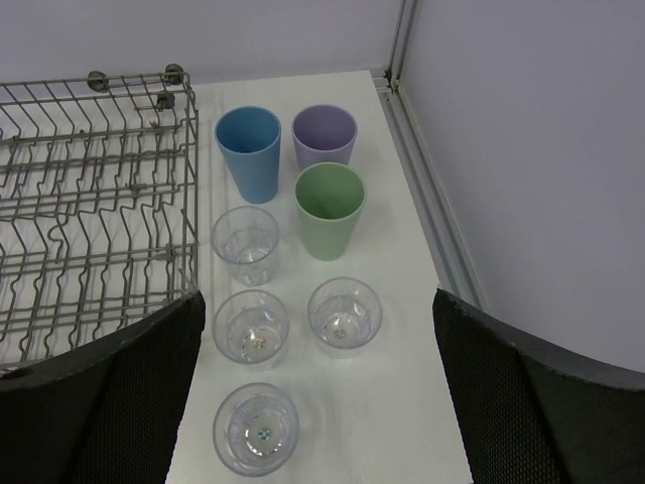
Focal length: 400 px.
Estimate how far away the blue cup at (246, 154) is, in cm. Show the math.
True size ≈ 7.3 cm
Edges: (223, 154), (279, 154)
Size in the image = 279 − 223 = 56 px
Depth = focal length × true size / size in the image = 400 × 7.3 / 56 = 52.1 cm
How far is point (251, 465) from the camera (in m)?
0.434
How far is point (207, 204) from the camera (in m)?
0.607
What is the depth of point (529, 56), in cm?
42.4
